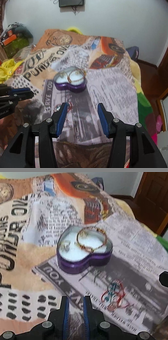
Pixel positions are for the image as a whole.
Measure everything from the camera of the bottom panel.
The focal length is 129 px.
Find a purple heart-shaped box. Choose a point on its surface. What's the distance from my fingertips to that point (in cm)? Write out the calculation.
Where the fingertips would meet: at (76, 301), depth ≈ 13.1 cm
Purple heart-shaped box: at (84, 260), depth ≈ 20.5 cm
Ahead = object depth - fingertip depth = 20.5 - 13.1 = 7.4 cm
Right of the fingertips ≈ 1.2 cm
Down from the fingertips ≈ -4.6 cm
Straight-line distance = sqrt(ahead^2 + right^2 + down^2) = sqrt(7.4^2 + 1.2^2 + (-4.6)^2) = 8.8 cm
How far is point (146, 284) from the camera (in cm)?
20.6
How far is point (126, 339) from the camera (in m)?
0.067
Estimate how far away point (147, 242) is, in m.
0.287
